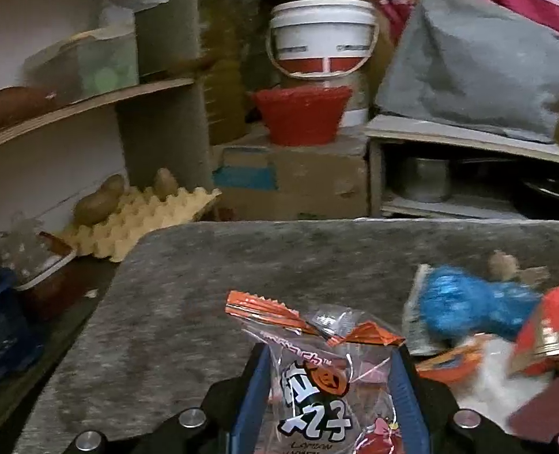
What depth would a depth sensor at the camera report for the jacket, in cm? I'd need a view that shows the jacket, and this one doesn't.
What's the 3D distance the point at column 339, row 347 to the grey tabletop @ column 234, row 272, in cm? 26.2 centimetres
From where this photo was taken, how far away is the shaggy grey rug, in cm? I can't see the shaggy grey rug here.
